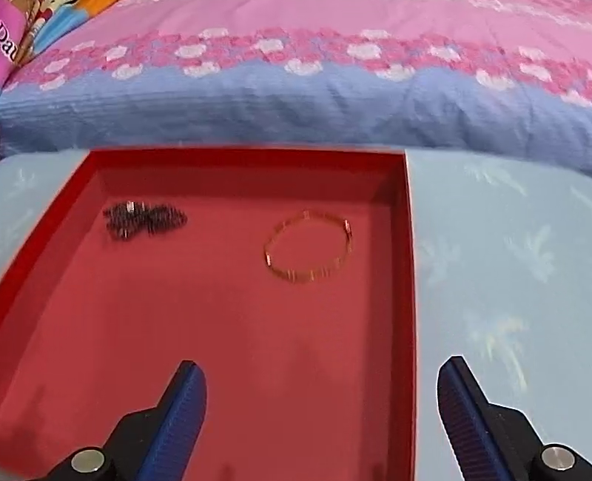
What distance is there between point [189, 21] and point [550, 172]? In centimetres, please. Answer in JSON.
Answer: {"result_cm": 49.2}
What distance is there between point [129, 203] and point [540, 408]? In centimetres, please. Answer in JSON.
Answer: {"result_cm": 30.2}
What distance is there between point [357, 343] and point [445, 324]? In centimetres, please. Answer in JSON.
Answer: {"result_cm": 5.3}
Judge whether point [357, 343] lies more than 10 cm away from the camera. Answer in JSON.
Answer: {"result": true}
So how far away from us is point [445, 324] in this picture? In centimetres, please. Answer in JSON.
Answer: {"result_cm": 25.5}
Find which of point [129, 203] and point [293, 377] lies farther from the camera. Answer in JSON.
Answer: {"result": "point [129, 203]"}
